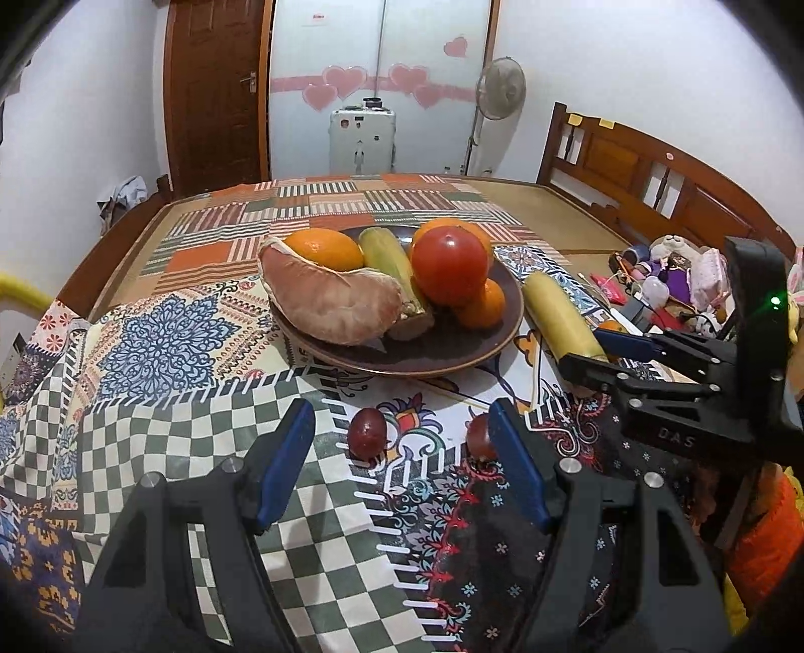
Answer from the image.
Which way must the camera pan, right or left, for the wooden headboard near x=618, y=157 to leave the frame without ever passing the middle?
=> Left
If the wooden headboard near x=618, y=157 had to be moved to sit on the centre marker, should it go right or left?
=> Left
